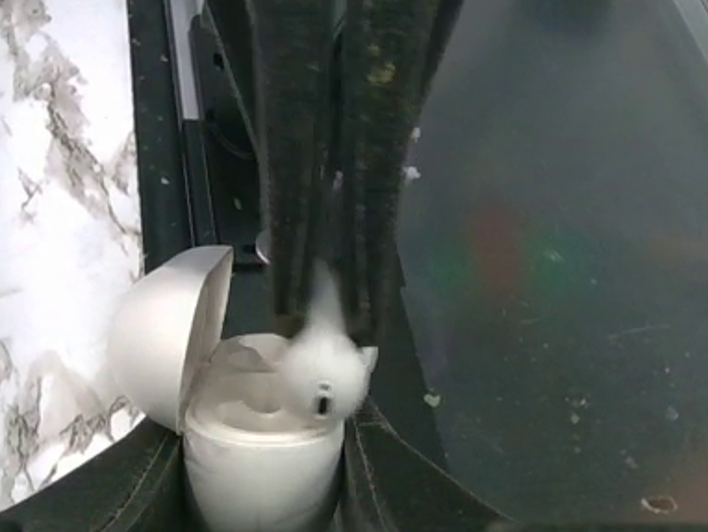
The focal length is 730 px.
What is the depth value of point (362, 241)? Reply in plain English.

Roughly 9.3 cm.

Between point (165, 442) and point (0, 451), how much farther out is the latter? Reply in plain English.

Around 21.3 cm, I think.

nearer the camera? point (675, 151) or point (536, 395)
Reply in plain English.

I'd say point (536, 395).

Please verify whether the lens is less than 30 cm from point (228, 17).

yes

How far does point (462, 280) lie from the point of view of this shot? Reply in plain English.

It's about 46.9 cm away.

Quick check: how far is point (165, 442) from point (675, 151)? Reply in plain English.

61.4 cm

